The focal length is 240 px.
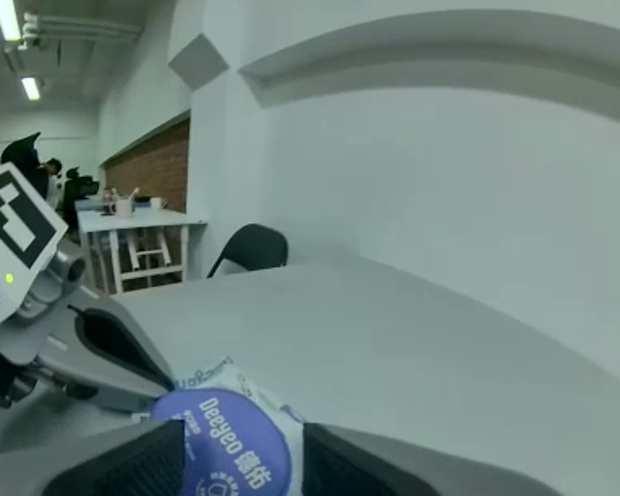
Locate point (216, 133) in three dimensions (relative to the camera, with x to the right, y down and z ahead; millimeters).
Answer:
(-412, -556, 1081)

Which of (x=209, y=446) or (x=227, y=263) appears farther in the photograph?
(x=227, y=263)

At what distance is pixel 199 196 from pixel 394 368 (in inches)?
48.79

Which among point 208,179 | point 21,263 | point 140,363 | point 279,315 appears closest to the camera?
point 21,263

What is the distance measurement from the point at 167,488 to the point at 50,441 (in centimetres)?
13.5

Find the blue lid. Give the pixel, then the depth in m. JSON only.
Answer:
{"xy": [229, 467], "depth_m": 0.099}

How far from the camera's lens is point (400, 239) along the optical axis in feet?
2.629

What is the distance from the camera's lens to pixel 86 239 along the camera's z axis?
60.21 inches

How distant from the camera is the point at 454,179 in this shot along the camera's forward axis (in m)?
0.687

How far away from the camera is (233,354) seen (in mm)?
245

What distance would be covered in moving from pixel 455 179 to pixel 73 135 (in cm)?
628.4

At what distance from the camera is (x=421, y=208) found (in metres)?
0.752

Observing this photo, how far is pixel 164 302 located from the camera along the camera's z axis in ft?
1.045

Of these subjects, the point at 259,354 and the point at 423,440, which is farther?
the point at 259,354

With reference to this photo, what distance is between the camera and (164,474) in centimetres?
6.0

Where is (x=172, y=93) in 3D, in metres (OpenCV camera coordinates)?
(-0.915, -1.188, 1.518)

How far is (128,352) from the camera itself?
0.144 m

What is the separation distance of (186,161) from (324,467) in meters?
2.030
